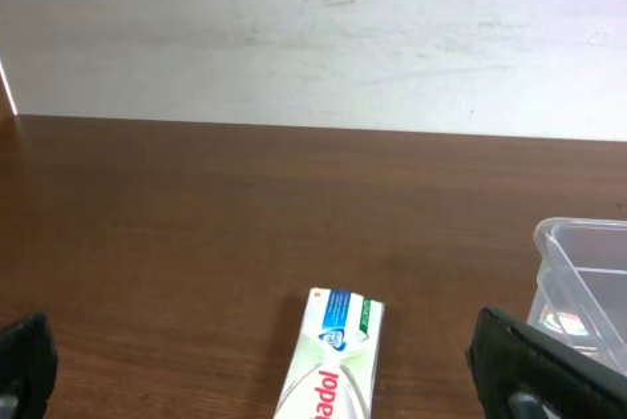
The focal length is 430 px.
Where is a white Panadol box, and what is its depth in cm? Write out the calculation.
Location: (328, 383)
Endpoints: (295, 352), (375, 362)
Span in the image = √((375 - 295)² + (362 - 352)²) = 81 px
Real span ≈ 4.8 cm
Depth = focal length · real span / span in the image = 430 · 4.8 / 81 = 25.5 cm
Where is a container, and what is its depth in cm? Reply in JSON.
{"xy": [613, 298], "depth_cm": 26.5}
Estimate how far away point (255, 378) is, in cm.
27.8
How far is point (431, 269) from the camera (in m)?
0.363
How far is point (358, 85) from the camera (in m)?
0.594
